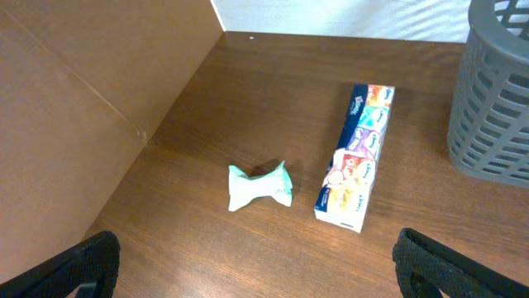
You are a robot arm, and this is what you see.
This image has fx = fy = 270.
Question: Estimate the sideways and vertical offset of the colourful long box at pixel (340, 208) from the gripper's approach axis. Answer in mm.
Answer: right: 114 millimetres, down: 184 millimetres

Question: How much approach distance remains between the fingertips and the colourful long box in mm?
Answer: 253 millimetres

